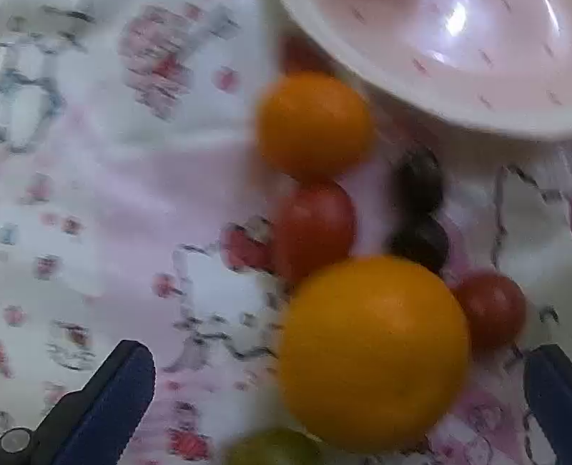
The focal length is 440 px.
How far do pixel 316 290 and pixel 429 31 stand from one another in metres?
0.140

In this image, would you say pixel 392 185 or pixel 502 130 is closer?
pixel 502 130

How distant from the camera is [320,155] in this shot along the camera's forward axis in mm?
147

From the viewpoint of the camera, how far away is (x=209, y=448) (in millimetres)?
144

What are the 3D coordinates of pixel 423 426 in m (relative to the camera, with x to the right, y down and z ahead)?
(0.040, 0.059, 0.119)

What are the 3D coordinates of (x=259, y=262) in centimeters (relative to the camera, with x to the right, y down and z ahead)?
(-1.0, 1.1, 16.5)

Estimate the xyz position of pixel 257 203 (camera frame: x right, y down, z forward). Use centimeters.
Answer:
(-1.1, -1.1, 16.9)

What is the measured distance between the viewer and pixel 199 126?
17.0 centimetres

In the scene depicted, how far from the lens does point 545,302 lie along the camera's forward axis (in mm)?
156

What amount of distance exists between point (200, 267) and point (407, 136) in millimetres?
98

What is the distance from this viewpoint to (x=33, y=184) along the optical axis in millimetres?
158

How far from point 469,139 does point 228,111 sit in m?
0.102

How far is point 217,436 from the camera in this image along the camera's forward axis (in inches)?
5.73

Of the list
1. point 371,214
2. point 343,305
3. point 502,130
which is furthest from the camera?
point 371,214

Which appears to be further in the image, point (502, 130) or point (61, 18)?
point (61, 18)

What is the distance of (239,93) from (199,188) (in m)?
0.042

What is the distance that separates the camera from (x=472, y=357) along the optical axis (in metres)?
0.153

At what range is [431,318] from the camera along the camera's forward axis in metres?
0.118

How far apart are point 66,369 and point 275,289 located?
8.6 cm

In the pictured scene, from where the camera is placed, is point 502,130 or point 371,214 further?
point 371,214

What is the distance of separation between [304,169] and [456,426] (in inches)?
4.35

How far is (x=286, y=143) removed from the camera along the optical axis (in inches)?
5.82

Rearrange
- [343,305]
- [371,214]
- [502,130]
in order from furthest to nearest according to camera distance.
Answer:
[371,214], [502,130], [343,305]
